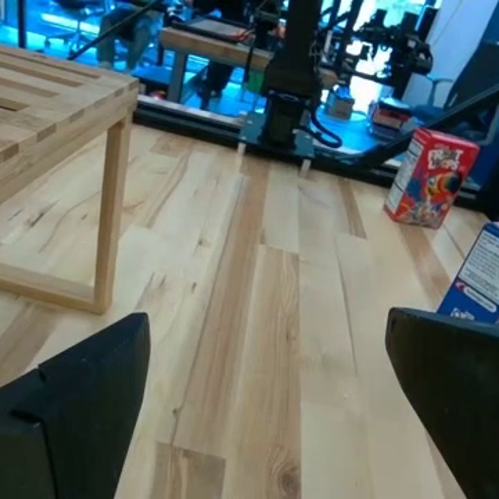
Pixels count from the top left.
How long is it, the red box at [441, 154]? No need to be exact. 5 in
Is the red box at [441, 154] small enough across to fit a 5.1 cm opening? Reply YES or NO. NO
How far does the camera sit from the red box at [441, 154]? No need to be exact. 23 in
